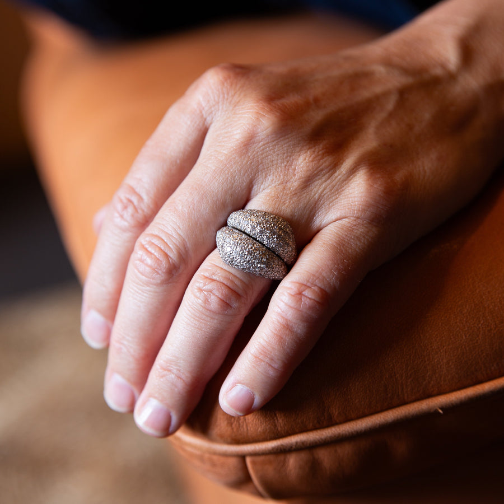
5 cm of clearance, enough for the sparkly silver ring at x=257, y=243? True or false?
true

Estimate the camera's range to the sparkly silver ring at x=257, y=243. (in cm) Number only.
22

